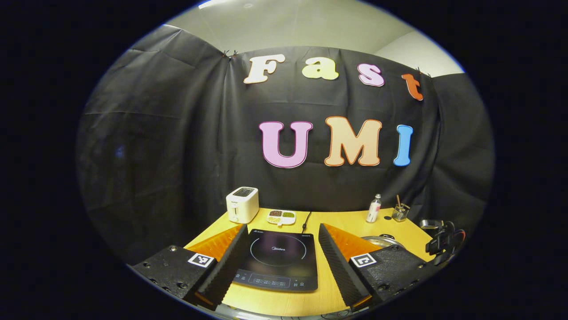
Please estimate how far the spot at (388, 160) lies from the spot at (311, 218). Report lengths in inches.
23.7
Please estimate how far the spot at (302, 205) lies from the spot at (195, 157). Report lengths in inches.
28.3
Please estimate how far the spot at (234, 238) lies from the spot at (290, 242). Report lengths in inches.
17.1
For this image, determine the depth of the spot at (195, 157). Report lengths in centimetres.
72.1
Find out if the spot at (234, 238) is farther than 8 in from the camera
No
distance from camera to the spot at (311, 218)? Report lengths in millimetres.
719
